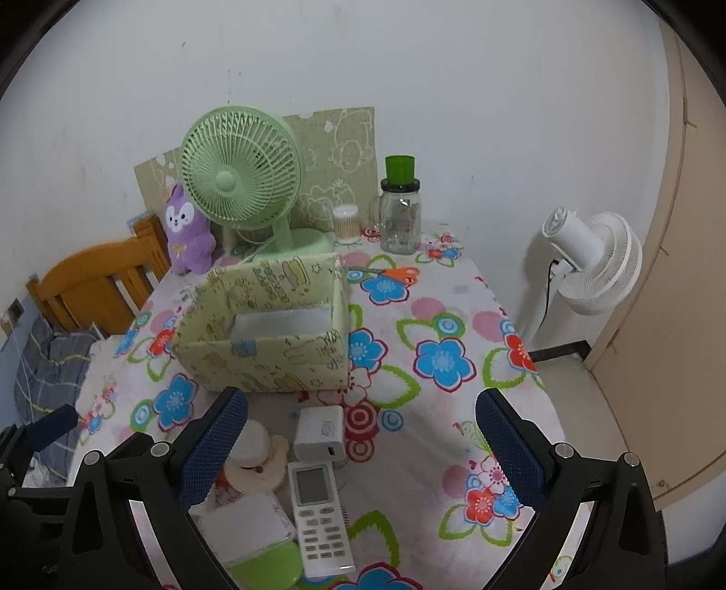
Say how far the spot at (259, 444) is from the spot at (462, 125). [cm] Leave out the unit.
68.0

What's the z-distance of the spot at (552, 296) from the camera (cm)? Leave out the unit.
61.7

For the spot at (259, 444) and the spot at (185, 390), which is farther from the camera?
spot at (185, 390)

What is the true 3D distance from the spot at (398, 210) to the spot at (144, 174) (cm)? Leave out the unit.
62.6

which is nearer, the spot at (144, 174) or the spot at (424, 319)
spot at (424, 319)

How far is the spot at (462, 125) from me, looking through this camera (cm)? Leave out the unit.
48.8

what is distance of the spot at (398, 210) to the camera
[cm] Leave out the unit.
47.5

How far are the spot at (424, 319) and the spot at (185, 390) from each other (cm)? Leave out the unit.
36.5

